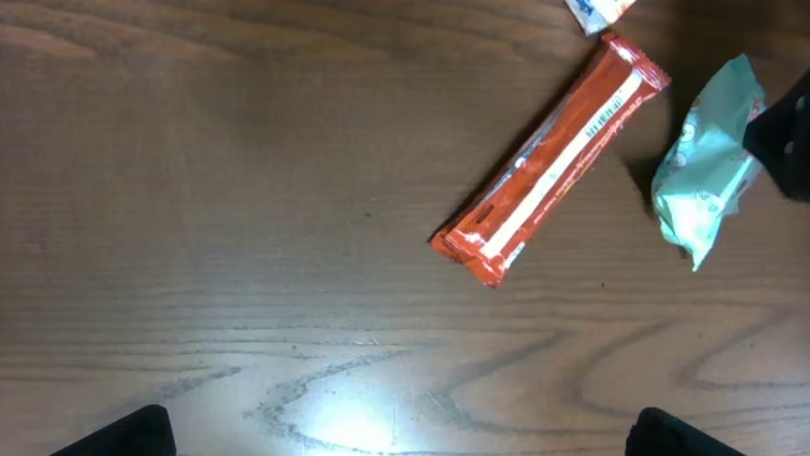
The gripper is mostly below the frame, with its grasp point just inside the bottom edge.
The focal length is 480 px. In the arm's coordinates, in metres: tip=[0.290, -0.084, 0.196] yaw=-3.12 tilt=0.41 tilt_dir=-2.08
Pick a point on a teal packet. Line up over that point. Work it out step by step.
Teal packet: at (709, 169)
Spot straight below the gripper: (324, 285)
Error right in the picture ≈ 0.243 m
Error up in the picture ≈ 0.076 m
Picture right, in the arm's axes = (cos(yaw), sin(yaw)) = (cos(-3.12), sin(-3.12)) = (-1.000, -0.022)
Picture up, in the arm's axes = (-sin(yaw), cos(yaw)) = (0.022, -1.000)
Move = error right × picture right + error up × picture up = 0.243 × (-1.000, -0.022) + 0.076 × (0.022, -1.000) = (-0.241, -0.081) m
Goal = tip + move = (0.290, -0.084) + (-0.241, -0.081) = (0.049, -0.165) m
Distance to move = √((-0.241)² + (-0.081)²) = 0.254 m
Already lined up (within 0.02 m)? 0.254 ≥ 0.02, so no
